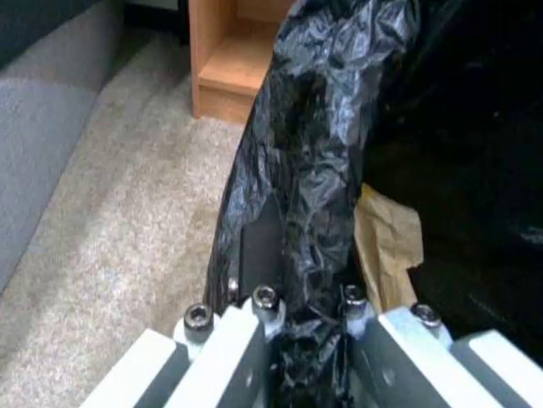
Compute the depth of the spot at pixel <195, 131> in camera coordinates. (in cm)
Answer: About 65.2 cm.
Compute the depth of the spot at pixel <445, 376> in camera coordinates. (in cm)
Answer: About 7.1 cm.
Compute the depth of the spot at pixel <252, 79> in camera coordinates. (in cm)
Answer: About 66.6 cm.
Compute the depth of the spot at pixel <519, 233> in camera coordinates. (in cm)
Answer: About 20.9 cm.
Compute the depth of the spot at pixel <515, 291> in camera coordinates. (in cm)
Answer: About 21.5 cm.
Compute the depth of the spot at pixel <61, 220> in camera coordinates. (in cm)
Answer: About 47.0 cm.
